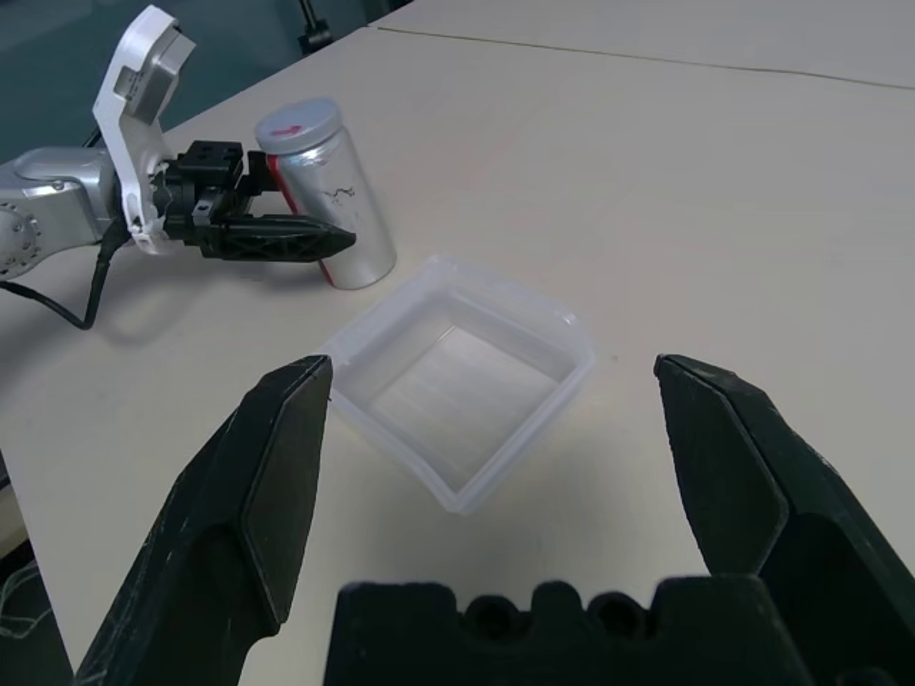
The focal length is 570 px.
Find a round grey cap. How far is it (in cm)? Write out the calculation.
Pixel: (303, 125)
Edge pixels: (258, 140), (339, 113)
Apparent span = sqrt((339 - 258)**2 + (140 - 113)**2) = 85 px
Real span ~ 5.3 cm
Distance = focal length * real span / apparent span = 570 * 5.3 / 85 = 35.5 cm
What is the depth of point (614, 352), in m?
0.314
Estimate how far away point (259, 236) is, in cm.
35.3
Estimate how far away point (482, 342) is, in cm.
34.4
